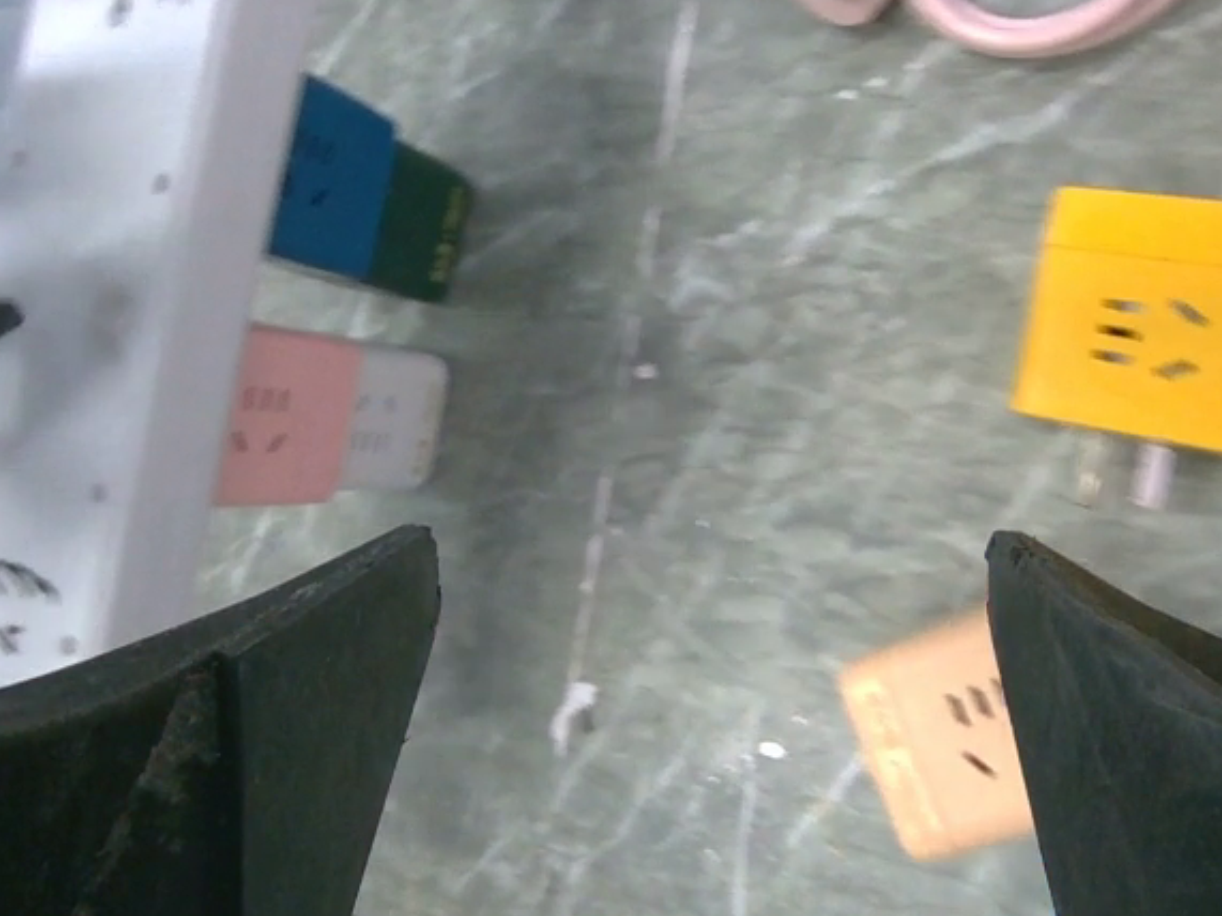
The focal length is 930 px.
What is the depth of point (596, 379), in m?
0.358
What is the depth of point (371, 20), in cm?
41.6
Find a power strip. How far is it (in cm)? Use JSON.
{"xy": [163, 48], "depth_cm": 24.4}
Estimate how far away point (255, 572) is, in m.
0.434
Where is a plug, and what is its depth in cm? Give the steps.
Position in the image: (302, 369)
Opposite edges: (274, 503), (308, 335)
Span in pixels = sqrt((308 - 274)**2 + (503 - 335)**2) = 171 px
Physical span ~ 5.7 cm
Depth = focal length * physical span / span in pixels = 930 * 5.7 / 171 = 31.0 cm
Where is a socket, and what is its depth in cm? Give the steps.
Position in the image: (919, 692)
Opposite edges: (910, 641), (965, 850)
Span in pixels = sqrt((965 - 910)**2 + (850 - 641)**2) = 216 px
Physical span ~ 5.4 cm
Depth = focal length * physical span / span in pixels = 930 * 5.4 / 216 = 23.2 cm
